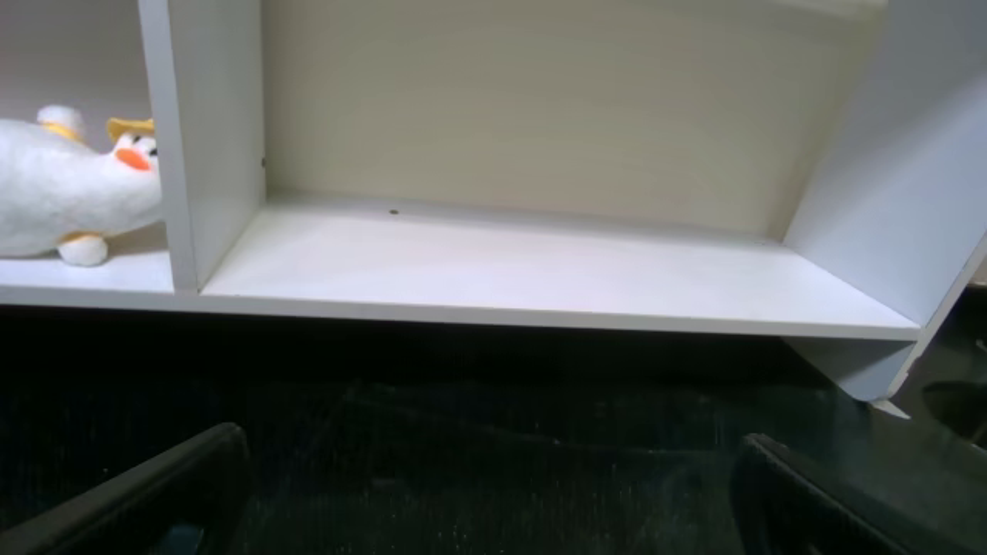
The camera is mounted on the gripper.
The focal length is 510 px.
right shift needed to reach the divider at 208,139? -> no
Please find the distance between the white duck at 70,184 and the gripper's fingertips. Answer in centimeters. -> 32.4 centimeters
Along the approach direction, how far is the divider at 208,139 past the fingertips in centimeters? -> 22.5 centimeters
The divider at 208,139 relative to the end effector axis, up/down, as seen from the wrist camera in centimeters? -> 0.8 centimeters up
